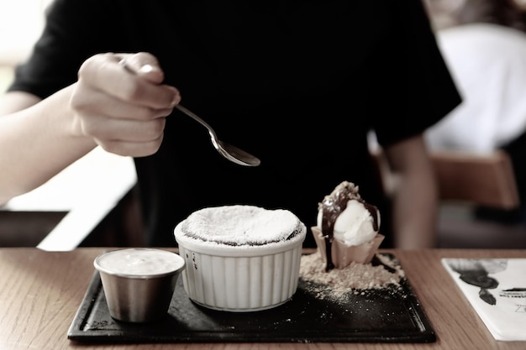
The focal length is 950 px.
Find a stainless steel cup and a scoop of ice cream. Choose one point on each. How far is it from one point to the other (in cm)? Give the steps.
Stainless steel cup: pixel (139, 282), depth ≈ 64.7 cm
Scoop of ice cream: pixel (348, 216), depth ≈ 74.0 cm
Offset across the image ≈ 15.6 cm
Depth offset = 74.0 - 64.7 = 9.3 cm
Total distance = √(offset across the image² + depth offset²) = √(15.6² + 9.3²) = 18.2 cm
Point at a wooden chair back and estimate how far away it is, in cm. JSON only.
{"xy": [469, 178], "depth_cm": 127.5}
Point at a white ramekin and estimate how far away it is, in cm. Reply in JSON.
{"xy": [240, 273], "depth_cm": 68.1}
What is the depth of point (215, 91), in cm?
93.7
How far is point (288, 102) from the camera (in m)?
0.95
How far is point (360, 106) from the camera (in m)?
0.99
